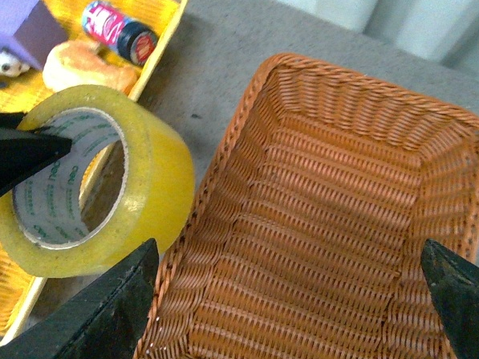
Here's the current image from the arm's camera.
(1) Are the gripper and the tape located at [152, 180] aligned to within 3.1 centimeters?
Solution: No.
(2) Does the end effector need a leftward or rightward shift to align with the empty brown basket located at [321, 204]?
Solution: Right.
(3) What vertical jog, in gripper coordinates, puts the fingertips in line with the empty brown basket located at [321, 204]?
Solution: 0.125 meters down.
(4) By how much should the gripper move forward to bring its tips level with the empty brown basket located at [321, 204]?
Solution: 0.201 meters.
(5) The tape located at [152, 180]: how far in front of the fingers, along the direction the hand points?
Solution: 0.070 meters.
